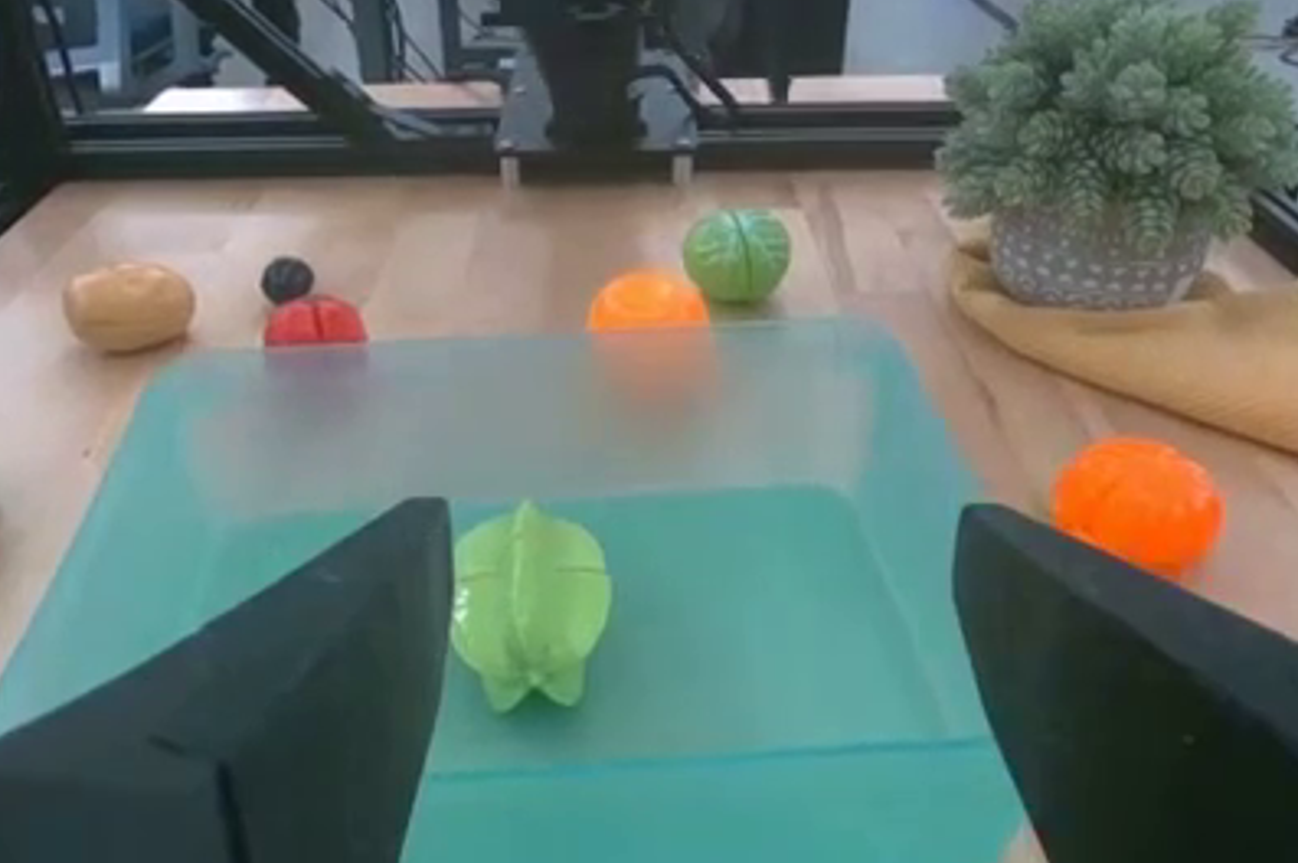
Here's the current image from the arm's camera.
Would pushing the bushy green plant to the right, as seen from the camera, move it toward the green fruit at (x=740, y=246)?
no
Which sideways nudge to the green fruit at (x=740, y=246) is the risky one with the bushy green plant nearby, right or left from the camera's view?
right
To keep the orange at (x=1139, y=498) in view, which half of the photo should you cover, the right or left?
left
